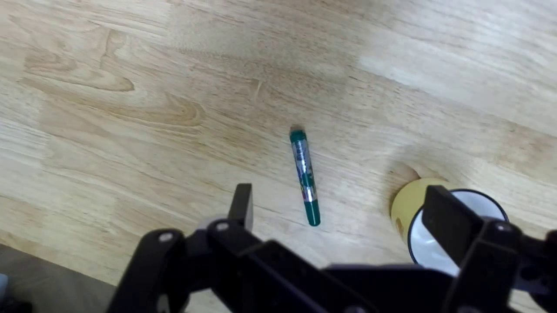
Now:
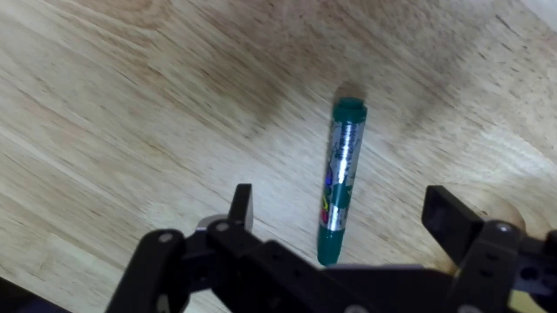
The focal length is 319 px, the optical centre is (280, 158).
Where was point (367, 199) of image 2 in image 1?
[325, 181]
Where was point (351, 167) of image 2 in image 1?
[307, 163]
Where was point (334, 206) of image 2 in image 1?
[306, 187]
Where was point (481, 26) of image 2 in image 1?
[344, 82]
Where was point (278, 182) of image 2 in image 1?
[275, 185]
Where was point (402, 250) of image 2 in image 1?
[356, 207]
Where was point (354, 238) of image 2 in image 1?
[326, 207]
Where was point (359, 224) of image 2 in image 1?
[326, 197]
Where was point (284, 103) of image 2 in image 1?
[266, 142]
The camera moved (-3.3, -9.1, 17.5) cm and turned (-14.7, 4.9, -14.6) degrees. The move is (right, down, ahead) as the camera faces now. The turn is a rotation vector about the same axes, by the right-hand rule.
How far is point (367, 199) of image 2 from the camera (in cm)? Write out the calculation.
Same point in image 1: (325, 181)
Lens distortion: small
Corrected for the turn = (325, 181) rotated by (14.7, -4.9, 14.6) degrees = (301, 107)
Parallax in y = 107 − 199 = -92 px
Pixels from centre = 107 − 158 = -51 px
Depth = (focal length × move down − pixels from centre × move ahead) ÷ parallax = (319 × (-9.1) − (-51) × 17.5) ÷ (-92) = (-2902.9 − (-892.5)) ÷ (-92) = -2010.4 ÷ (-92) = 21.9 cm
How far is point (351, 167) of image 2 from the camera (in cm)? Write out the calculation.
Same point in image 1: (307, 163)
Lens distortion: small
Corrected for the turn = (307, 163) rotated by (14.7, -4.9, 14.6) degrees = (289, 84)
Parallax in y = 84 − 167 = -83 px
Pixels from centre = 84 − 158 = -74 px
Depth = (focal length × move down − pixels from centre × move ahead) ÷ parallax = (319 × (-9.1) − (-74) × 17.5) ÷ (-83) = (-2902.9 − (-1295)) ÷ (-83) = -1607.9 ÷ (-83) = 19.4 cm
